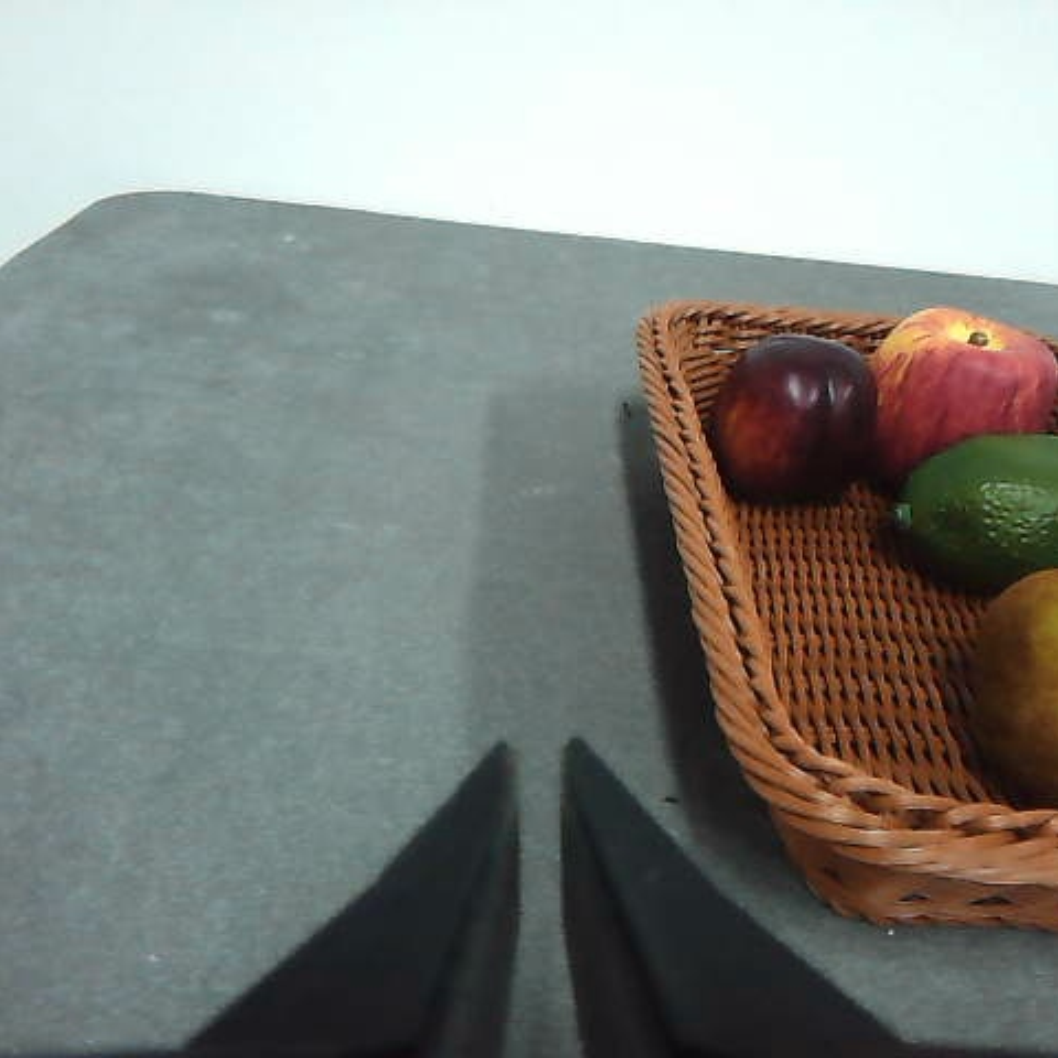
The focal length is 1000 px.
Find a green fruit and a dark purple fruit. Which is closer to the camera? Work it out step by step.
Green fruit: pixel (1021, 503), depth ≈ 33.1 cm
Dark purple fruit: pixel (794, 411), depth ≈ 36.9 cm
Comparison: 33.1 < 36.9
Closer: green fruit
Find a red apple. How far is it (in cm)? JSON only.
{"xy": [966, 382], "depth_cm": 37.1}
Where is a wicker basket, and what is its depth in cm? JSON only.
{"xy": [746, 706], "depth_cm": 22.1}
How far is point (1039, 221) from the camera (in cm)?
70.9
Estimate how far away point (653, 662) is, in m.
0.323
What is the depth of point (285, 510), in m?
0.377
